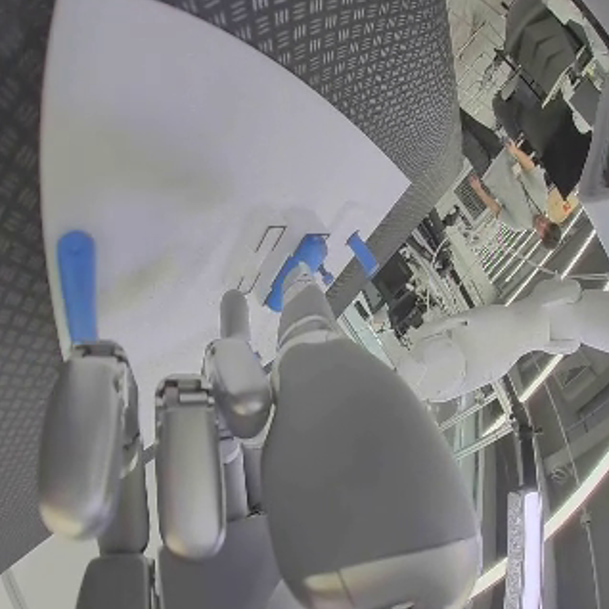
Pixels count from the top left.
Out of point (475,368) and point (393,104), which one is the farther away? point (475,368)
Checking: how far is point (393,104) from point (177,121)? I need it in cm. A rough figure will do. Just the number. 17
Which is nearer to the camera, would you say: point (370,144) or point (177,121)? point (177,121)
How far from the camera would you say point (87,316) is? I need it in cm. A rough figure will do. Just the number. 9
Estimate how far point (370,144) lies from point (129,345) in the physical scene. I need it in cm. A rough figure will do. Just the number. 22
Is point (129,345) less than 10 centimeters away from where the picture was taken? No
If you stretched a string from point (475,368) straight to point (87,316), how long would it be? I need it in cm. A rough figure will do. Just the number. 46
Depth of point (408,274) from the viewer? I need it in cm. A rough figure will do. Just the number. 176
